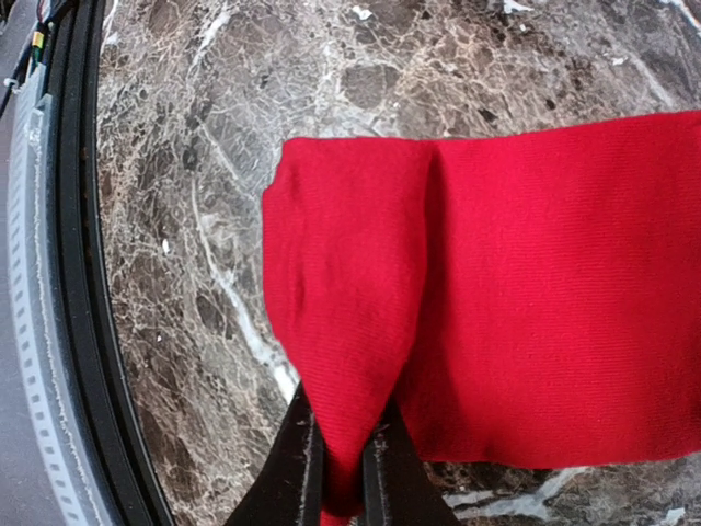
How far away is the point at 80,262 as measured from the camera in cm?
15.0

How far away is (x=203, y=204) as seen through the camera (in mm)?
120

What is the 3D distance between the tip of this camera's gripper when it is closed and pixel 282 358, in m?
0.030

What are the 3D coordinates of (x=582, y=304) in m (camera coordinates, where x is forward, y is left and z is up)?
(0.068, -0.051, -0.009)

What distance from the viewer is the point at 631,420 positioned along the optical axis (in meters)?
0.060

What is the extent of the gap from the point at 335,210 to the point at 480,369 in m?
0.046

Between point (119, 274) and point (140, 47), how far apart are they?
11.3cm

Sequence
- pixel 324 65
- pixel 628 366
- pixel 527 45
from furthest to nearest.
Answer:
pixel 324 65
pixel 527 45
pixel 628 366

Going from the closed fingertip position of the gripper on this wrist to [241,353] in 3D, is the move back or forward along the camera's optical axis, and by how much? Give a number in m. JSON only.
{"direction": "forward", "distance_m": 0.030}

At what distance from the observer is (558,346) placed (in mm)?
69

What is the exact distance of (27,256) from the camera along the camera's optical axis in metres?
0.173

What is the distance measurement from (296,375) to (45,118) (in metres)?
0.236

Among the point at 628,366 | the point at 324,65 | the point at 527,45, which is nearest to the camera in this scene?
the point at 628,366

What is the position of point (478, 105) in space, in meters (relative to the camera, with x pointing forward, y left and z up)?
(0.088, -0.036, 0.041)

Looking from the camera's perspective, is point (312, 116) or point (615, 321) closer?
point (615, 321)

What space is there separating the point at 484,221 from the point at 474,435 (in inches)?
1.90

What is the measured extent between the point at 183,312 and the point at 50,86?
22.2 centimetres

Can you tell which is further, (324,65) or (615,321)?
(324,65)

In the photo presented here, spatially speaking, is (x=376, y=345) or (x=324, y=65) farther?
(x=324, y=65)

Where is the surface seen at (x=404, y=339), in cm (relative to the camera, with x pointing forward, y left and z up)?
(7.1, -1.3, -1.4)

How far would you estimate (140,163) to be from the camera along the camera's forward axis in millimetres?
136

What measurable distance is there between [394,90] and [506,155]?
0.124 feet

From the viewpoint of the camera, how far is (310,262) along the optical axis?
0.076 meters

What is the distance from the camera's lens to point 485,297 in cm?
7.7

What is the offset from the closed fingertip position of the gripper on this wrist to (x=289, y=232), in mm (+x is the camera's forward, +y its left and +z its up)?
(1, 12, 37)

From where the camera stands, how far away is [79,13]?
0.633 feet

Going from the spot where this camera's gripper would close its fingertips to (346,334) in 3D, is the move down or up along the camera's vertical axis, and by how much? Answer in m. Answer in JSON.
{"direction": "up", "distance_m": 0.017}
